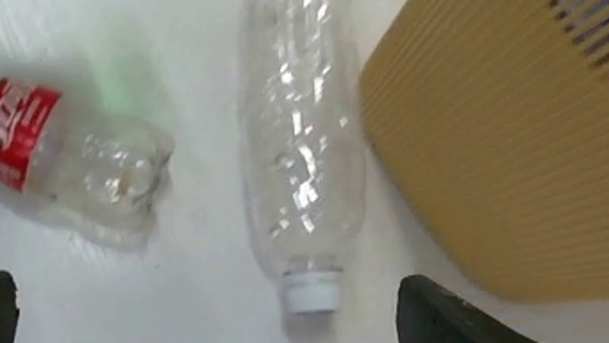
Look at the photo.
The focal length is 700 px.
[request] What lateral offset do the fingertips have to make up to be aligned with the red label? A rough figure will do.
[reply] left 10 cm
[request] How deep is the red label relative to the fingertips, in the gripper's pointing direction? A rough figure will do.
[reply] 18 cm
